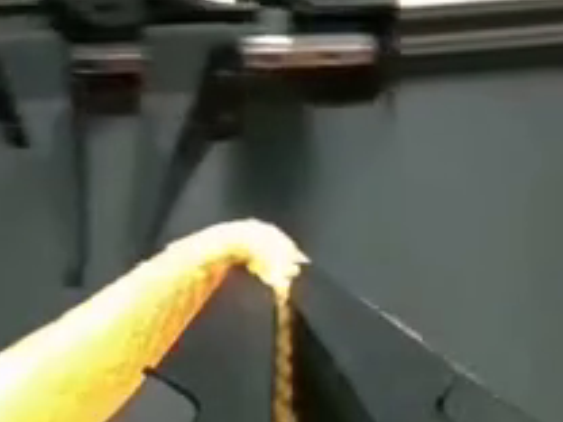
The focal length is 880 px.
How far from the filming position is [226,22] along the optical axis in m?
0.278

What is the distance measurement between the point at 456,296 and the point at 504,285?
3.0 cm

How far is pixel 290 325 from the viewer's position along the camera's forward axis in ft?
0.298

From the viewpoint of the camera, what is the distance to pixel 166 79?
0.259 m

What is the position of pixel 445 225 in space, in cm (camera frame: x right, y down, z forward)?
(9.9, 0.8, 55.7)

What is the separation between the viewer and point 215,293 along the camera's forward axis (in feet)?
0.316

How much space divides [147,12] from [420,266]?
30.5cm

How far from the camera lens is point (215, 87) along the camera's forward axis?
27.0 centimetres

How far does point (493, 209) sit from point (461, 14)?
217 mm

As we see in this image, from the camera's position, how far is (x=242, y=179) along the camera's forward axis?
59.1cm

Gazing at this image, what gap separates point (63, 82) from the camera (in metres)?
0.259

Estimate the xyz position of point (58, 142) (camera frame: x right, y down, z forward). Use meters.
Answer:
(-0.067, -0.021, 0.255)

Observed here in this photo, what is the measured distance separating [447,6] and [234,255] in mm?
658

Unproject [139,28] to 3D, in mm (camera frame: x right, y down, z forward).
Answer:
(-44, -57, 266)

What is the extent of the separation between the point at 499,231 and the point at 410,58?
0.609 ft

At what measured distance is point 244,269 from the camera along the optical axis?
0.104 m

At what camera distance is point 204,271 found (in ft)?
0.340
